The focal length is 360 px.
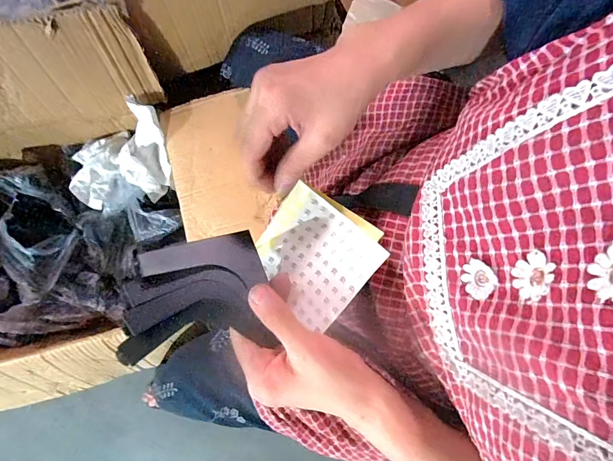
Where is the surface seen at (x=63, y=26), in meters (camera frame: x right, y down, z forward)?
(-0.315, -0.264, 0.462)

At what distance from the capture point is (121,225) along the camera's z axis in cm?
72.1

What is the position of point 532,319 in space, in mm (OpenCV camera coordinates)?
(129, 51, 203)

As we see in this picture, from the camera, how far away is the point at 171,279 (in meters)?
0.646

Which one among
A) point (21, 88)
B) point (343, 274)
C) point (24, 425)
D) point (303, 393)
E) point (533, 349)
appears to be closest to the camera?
point (533, 349)

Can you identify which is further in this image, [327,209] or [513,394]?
[327,209]

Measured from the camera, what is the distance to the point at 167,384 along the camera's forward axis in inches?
19.89

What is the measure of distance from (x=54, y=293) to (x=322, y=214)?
615mm

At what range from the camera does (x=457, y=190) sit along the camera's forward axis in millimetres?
247

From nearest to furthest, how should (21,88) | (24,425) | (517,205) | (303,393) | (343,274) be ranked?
(517,205)
(303,393)
(343,274)
(21,88)
(24,425)

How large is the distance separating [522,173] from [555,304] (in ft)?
0.248

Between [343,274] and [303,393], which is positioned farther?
[343,274]

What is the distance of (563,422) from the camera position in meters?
0.177

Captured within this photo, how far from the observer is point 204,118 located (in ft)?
1.892

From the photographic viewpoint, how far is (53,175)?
692mm

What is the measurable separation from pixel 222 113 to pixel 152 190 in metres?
0.197

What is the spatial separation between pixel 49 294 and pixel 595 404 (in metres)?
0.804

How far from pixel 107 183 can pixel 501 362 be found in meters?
0.678

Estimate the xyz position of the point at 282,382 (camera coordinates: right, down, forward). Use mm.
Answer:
(-18, 111, 261)

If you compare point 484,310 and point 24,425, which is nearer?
point 484,310

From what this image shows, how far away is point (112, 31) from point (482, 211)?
523mm

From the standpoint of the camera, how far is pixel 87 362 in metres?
0.591

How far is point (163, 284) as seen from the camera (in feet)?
2.131
